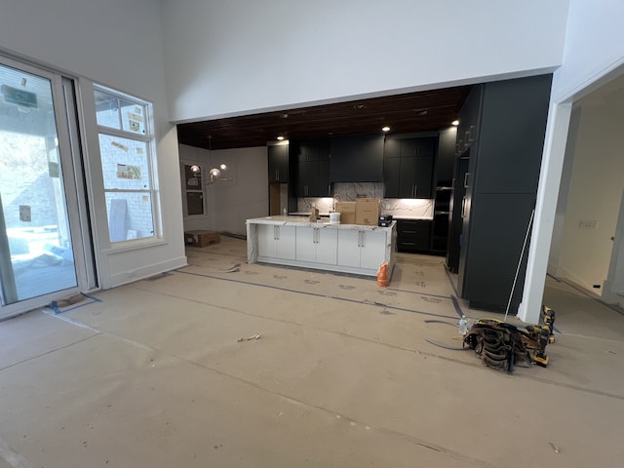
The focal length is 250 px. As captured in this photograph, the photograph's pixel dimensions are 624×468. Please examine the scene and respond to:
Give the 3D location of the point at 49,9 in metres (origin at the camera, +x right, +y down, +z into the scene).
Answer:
(-2.97, -2.54, 2.88)

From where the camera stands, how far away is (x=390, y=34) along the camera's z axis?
293cm

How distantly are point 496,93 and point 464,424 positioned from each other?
3075 mm

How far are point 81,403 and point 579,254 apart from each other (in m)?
6.52

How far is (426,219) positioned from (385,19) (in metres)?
4.03

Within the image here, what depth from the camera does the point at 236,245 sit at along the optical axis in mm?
6891

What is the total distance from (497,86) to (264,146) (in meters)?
6.12

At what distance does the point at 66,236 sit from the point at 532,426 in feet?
16.2

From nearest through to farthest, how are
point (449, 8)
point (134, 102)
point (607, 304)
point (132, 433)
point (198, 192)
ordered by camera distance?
point (132, 433), point (449, 8), point (607, 304), point (134, 102), point (198, 192)

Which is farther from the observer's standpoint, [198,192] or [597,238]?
[198,192]

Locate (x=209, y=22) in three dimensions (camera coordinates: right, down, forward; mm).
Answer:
(-1568, -3218, 3873)

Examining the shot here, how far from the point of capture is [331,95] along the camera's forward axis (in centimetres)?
330

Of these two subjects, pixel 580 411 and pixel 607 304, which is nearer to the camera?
pixel 580 411

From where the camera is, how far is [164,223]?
437 cm

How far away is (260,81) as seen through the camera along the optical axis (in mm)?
3648

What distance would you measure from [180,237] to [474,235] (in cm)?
467

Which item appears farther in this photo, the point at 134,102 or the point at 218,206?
the point at 218,206

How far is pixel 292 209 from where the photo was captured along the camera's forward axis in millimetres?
7207

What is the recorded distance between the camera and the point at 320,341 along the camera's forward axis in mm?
2344

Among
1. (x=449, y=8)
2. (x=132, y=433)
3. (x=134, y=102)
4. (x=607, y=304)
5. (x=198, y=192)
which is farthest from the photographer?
(x=198, y=192)

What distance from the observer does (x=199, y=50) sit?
3963 millimetres

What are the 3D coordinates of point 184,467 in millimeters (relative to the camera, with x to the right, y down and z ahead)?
(-627, 1150, 1251)

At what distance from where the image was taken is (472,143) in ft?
9.93
